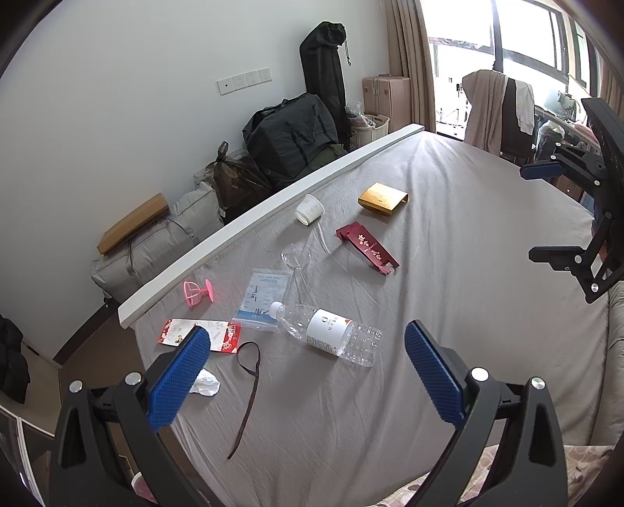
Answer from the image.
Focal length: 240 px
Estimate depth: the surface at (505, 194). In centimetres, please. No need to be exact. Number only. 61
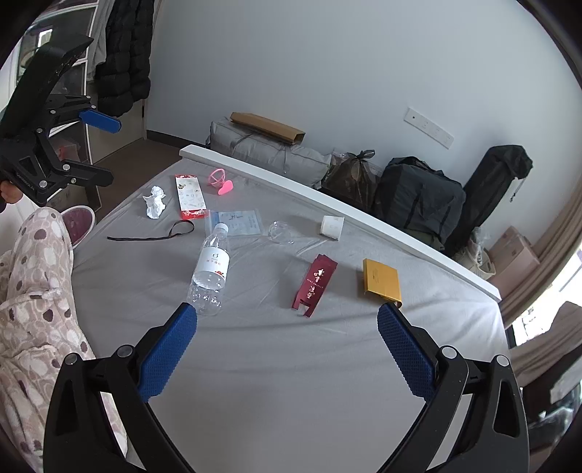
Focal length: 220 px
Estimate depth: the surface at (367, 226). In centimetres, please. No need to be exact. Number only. 68
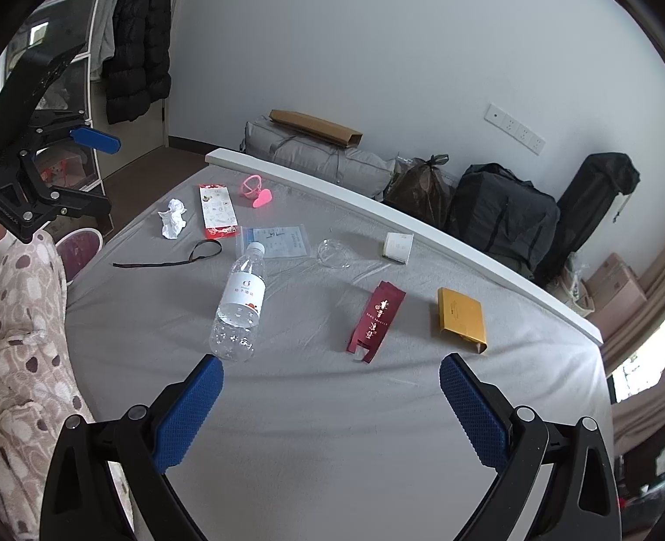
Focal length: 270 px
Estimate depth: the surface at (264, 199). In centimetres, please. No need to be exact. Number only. 59
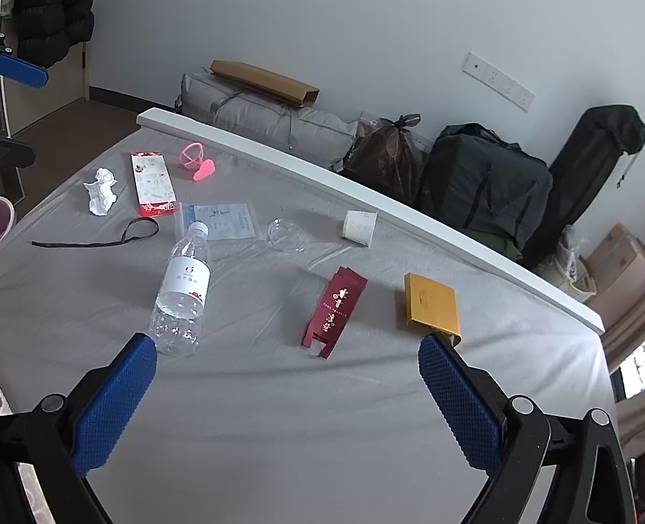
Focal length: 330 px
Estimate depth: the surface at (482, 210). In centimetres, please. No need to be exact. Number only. 114
